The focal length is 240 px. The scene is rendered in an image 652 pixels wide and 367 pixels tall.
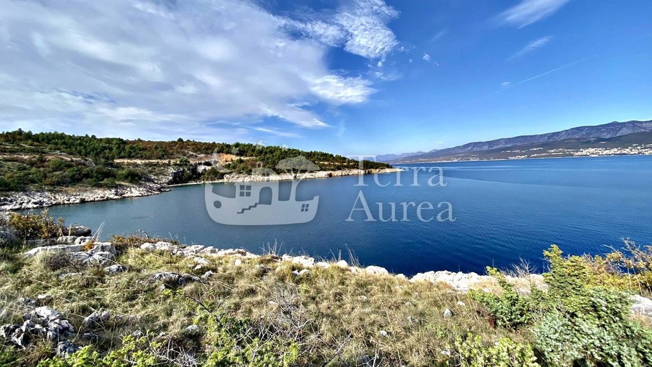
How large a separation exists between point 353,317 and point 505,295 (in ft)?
9.74

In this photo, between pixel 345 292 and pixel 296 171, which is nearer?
pixel 345 292

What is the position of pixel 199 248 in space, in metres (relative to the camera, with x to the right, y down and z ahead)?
(-4.88, 2.50, 9.29)

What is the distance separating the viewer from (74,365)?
1.74 metres

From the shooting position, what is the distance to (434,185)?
4384 centimetres

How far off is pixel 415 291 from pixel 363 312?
2270 millimetres

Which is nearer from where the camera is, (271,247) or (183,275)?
(183,275)

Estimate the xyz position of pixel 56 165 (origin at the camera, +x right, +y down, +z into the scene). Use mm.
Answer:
(-38581, -2642, 34375)

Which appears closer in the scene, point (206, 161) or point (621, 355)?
point (621, 355)

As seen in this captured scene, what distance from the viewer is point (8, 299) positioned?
338 cm

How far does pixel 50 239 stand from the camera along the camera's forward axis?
20.7 feet

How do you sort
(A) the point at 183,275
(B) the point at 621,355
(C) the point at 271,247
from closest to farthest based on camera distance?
(B) the point at 621,355 < (A) the point at 183,275 < (C) the point at 271,247

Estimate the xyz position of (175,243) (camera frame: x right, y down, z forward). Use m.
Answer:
(-5.74, 2.28, 9.19)

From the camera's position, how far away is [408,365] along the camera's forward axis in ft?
10.8

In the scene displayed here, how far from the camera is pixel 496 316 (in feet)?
15.2

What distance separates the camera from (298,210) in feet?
84.1

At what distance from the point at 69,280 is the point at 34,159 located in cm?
4868

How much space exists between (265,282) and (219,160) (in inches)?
2555

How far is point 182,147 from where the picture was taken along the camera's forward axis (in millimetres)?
65000

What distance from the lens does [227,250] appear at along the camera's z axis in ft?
33.0

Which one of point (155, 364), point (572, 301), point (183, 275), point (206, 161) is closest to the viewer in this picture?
point (155, 364)

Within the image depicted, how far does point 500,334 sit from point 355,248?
11.1 meters

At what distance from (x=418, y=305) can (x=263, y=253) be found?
941cm
